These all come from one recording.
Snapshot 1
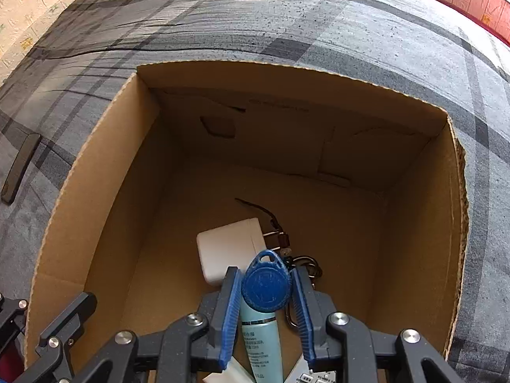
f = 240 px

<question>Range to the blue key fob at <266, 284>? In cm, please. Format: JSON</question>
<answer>{"answer_cm": 11.6}</answer>
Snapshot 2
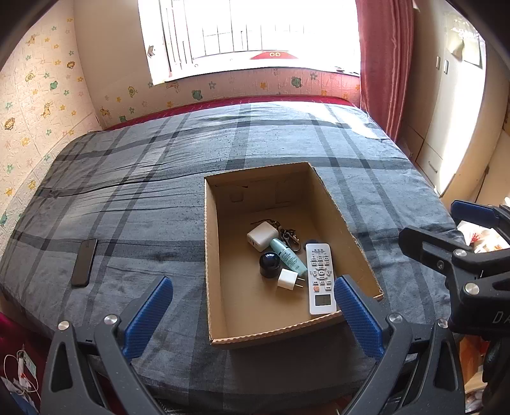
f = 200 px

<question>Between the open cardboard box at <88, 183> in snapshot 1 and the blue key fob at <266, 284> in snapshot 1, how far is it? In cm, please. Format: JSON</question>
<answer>{"answer_cm": 12.4}</answer>
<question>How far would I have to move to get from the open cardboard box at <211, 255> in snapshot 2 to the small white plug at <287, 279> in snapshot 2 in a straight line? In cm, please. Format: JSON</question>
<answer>{"answer_cm": 13.1}</answer>
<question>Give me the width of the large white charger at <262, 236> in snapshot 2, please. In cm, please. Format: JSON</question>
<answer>{"answer_cm": 5.4}</answer>
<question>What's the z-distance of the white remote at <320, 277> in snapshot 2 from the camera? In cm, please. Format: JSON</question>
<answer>{"answer_cm": 31.3}</answer>
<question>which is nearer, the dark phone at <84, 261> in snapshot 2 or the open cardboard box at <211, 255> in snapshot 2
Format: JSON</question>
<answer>{"answer": "open cardboard box"}</answer>
